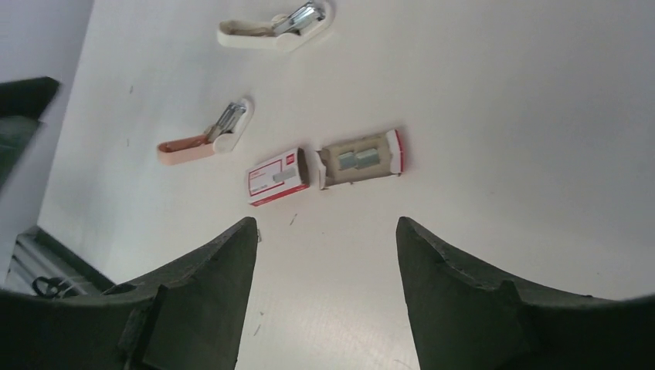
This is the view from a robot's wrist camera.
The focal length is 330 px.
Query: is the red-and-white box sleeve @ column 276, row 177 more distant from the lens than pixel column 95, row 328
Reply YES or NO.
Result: YES
